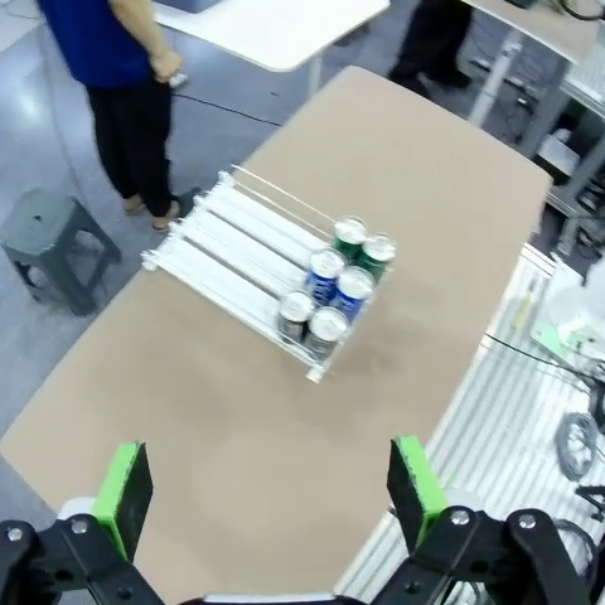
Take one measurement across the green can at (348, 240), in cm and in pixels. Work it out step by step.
True size ≈ 6.4 cm
Edges: (346, 257), (353, 217)
Size in pixels = √((353 - 346)² + (257 - 217)²) = 41 px
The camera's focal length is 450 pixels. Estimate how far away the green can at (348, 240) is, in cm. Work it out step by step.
Depth = focal length × true size / size in pixels = 450 × 6.4 / 41 = 70.2 cm
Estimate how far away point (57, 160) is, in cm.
206.6
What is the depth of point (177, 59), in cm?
115.7
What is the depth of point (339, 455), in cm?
69.5
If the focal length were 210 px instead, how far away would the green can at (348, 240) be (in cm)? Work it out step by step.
Depth = focal length × true size / size in pixels = 210 × 6.4 / 41 = 32.8 cm
